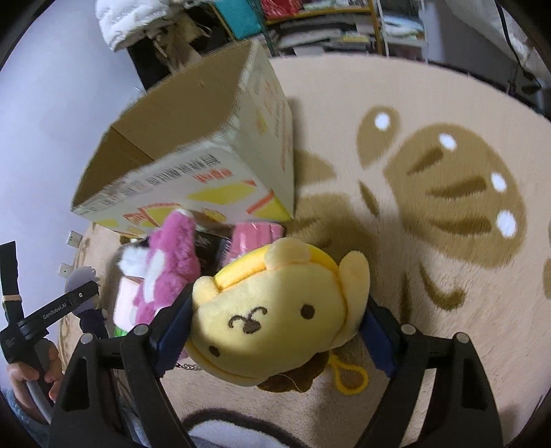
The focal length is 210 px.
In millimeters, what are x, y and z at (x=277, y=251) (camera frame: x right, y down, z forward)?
(1, 9, 87)

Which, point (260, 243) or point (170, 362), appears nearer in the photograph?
point (170, 362)

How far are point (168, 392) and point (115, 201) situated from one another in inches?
8.24

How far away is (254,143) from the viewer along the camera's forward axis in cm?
11.5

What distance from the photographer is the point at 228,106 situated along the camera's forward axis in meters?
0.22

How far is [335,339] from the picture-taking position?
0.281 ft

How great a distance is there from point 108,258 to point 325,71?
0.48 meters

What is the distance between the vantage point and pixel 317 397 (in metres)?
0.12

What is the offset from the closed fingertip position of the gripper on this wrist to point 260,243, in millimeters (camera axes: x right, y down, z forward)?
(-12, -25, 37)

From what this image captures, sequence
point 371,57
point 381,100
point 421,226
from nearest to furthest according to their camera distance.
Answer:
point 421,226 → point 381,100 → point 371,57

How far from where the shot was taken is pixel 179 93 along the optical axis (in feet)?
0.63

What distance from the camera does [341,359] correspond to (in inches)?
5.13

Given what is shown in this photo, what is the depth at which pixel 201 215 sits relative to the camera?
17.6cm

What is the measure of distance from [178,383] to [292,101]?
1.227 feet

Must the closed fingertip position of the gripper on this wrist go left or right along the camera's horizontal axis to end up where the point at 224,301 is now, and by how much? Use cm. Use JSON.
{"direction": "left", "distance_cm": 2.2}

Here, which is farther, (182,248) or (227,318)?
(182,248)

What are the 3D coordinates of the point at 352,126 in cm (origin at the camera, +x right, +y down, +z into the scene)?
(8.5, -11.1, 20.1)

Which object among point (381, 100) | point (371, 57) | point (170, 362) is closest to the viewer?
point (170, 362)

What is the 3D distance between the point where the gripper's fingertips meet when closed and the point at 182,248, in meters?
0.07

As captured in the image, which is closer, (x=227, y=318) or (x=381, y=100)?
(x=227, y=318)

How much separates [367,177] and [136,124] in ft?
0.98

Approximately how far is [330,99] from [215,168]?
0.676 feet

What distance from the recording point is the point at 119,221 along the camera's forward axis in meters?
0.19

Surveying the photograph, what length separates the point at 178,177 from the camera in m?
0.12

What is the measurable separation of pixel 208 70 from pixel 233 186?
15.1cm

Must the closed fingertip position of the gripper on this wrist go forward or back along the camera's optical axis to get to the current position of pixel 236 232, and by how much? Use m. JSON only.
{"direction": "forward", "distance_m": 0.053}

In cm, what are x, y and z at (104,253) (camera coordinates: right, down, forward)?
(-31.0, 4.4, 29.4)
